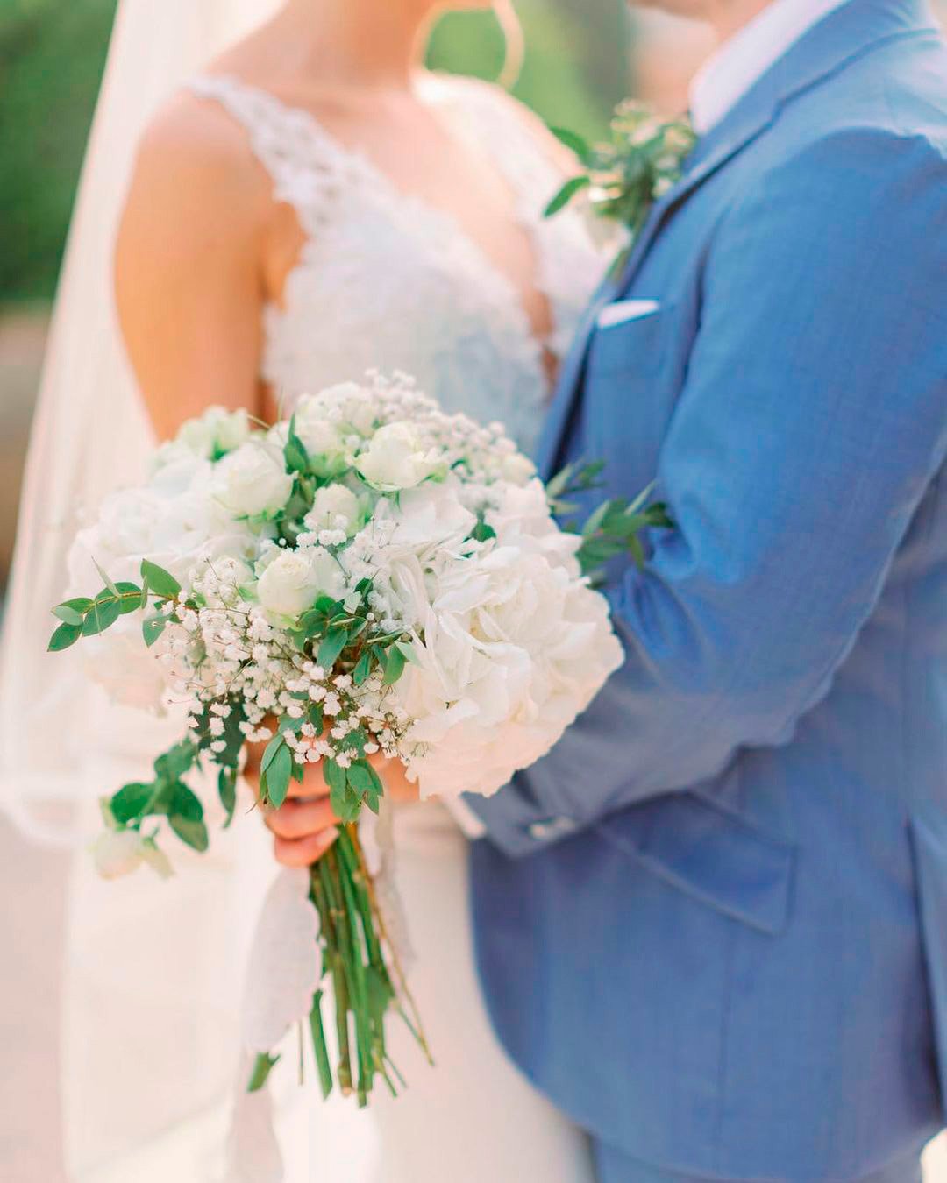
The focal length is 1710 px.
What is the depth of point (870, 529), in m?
1.04
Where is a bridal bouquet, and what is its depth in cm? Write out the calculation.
Position in the image: (340, 641)
Edge pixels: (251, 1085), (399, 381)
Size in the image = √((399 − 251)² + (1085 − 381)²) = 719 px
Actual size ≈ 40.0 cm
Depth = focal length × actual size ÷ size in the image = 1710 × 40.0 ÷ 719 = 95.1 cm
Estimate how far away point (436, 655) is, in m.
0.91
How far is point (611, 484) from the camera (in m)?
1.17
